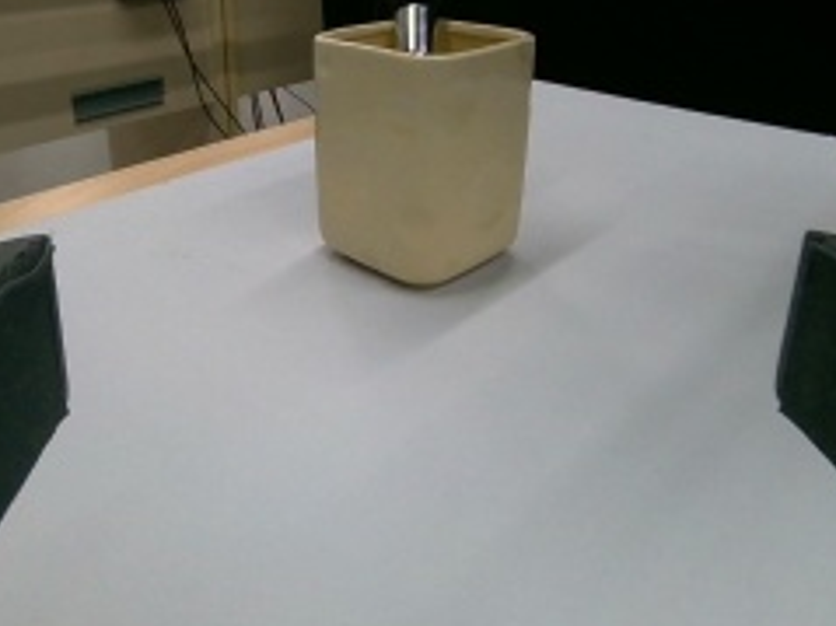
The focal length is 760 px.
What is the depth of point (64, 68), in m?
1.488
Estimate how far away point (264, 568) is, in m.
0.210
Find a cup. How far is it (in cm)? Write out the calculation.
Location: (421, 155)
Edge pixels: (424, 57), (424, 285)
Apparent span = 285 - 57 = 228 px
Real span ~ 10.3 cm
Depth = focal length * real span / apparent span = 760 * 10.3 / 228 = 34.3 cm
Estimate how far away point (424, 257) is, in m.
0.341
